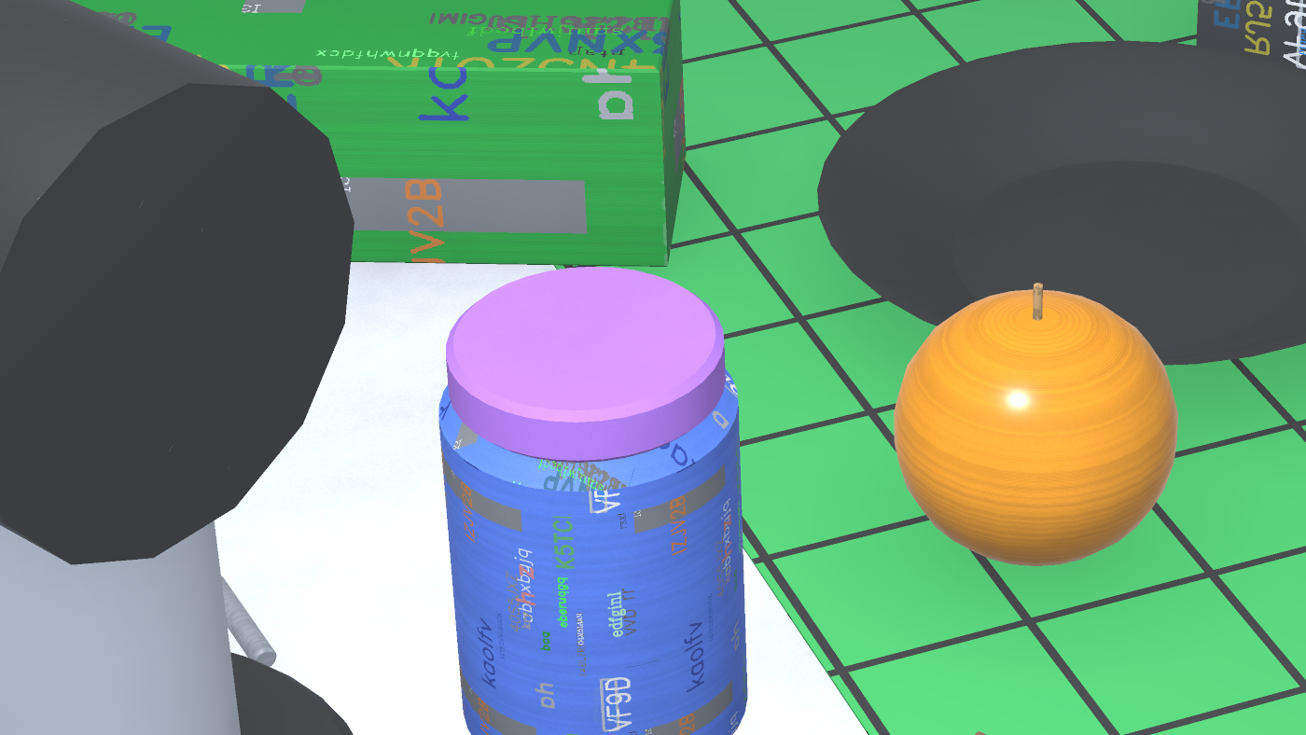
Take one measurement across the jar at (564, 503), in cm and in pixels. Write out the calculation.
True size ≈ 7.2 cm
Edge pixels: (446, 507), (740, 498)
Size in pixels = √((740 − 446)² + (507 − 498)²) = 294 px
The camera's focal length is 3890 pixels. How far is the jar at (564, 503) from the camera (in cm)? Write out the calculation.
Distance = focal length × true size ÷ size in pixels = 3890 × 7.2 ÷ 294 = 95.3 cm
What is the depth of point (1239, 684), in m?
1.01
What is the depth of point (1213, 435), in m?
1.10
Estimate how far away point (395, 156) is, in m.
1.18
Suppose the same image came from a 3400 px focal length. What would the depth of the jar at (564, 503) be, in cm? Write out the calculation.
Distance = focal length × true size ÷ size in pixels = 3400 × 7.2 ÷ 294 = 83.3 cm
